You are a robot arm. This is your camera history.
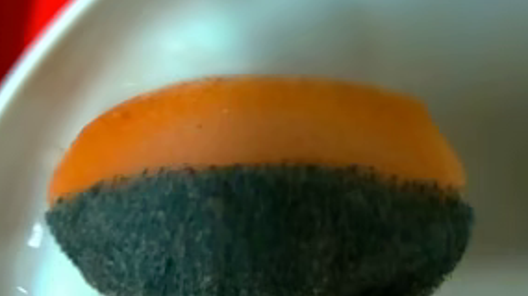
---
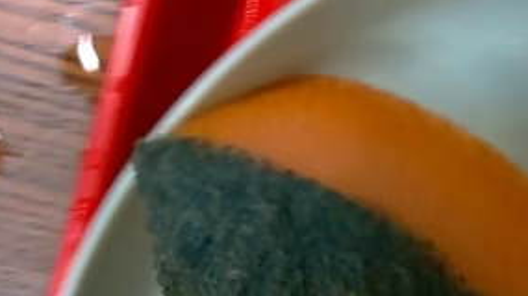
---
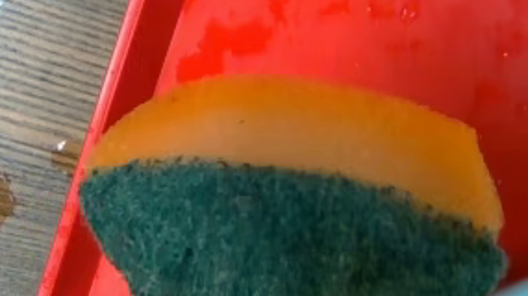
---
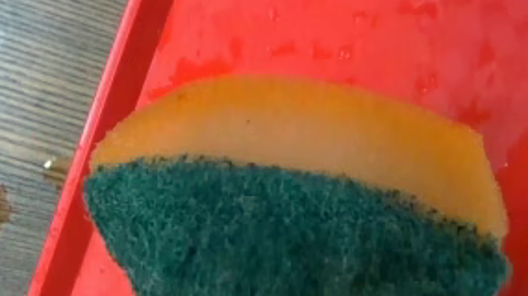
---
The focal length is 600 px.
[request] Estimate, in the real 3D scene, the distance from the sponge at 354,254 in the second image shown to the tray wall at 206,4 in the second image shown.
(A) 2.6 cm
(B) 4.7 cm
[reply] B
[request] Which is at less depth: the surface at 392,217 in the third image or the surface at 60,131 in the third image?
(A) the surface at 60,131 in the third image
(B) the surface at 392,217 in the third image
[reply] B
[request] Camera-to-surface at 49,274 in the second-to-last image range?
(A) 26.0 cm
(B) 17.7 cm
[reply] B
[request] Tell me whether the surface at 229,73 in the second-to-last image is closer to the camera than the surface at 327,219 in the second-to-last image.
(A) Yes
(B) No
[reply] B
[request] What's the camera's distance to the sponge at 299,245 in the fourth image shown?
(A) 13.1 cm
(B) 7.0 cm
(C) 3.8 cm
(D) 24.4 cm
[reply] B
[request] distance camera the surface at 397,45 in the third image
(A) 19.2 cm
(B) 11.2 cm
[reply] A
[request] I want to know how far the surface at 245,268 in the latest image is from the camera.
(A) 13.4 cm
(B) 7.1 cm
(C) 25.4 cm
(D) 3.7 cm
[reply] B
